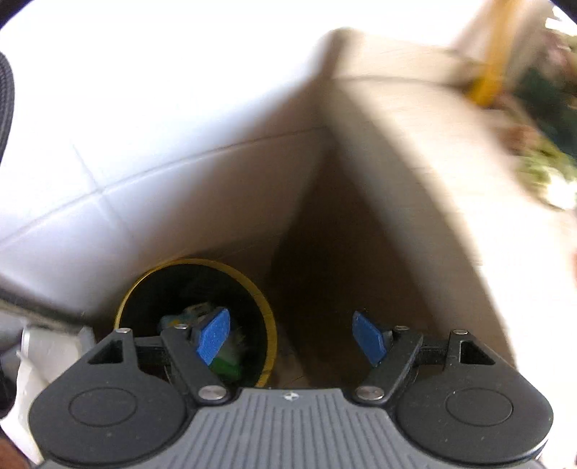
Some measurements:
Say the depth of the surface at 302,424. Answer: 49 millimetres
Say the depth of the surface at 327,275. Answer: 361 millimetres
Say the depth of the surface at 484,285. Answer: 127 millimetres
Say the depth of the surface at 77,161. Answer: 149 millimetres
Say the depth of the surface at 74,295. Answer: 286 millimetres
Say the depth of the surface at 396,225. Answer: 193 millimetres
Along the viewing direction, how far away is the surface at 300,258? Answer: 422 millimetres
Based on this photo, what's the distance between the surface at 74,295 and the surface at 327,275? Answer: 360 millimetres
